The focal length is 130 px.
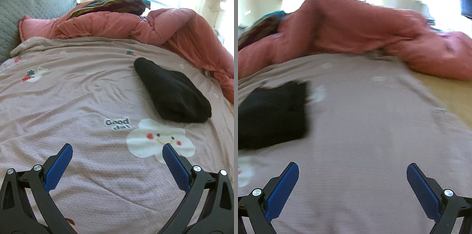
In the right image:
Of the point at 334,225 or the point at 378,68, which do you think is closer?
the point at 334,225

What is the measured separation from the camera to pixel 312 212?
126 mm

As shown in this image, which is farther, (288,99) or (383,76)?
(383,76)

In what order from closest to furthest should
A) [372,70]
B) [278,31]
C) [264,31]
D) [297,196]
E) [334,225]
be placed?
[334,225] < [297,196] < [372,70] < [264,31] < [278,31]

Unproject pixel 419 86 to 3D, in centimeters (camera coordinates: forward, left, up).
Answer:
(34.0, -18.1, 8.7)

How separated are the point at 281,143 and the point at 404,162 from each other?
217 mm

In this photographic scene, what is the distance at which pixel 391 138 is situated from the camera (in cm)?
21.6

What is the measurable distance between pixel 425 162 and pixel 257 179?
265mm

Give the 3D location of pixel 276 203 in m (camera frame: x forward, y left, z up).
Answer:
(0.061, 0.049, -0.053)

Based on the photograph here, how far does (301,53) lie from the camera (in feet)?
1.86

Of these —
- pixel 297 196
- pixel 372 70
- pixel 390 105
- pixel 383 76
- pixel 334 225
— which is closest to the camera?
pixel 334 225

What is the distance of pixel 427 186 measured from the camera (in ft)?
0.23

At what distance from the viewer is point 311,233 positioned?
10.5 cm

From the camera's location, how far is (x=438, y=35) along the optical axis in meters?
0.42

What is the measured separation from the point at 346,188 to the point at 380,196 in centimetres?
4.5

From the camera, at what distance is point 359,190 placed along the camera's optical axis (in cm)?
15.0

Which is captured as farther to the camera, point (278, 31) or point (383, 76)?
point (278, 31)

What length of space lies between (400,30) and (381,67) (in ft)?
0.61

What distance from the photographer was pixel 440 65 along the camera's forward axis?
39.5 centimetres

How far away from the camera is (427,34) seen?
16.00 inches

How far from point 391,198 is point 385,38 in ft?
1.84

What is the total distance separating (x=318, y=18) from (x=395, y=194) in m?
0.69

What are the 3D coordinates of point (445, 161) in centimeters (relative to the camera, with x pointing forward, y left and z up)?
(16.7, -14.3, -6.7)
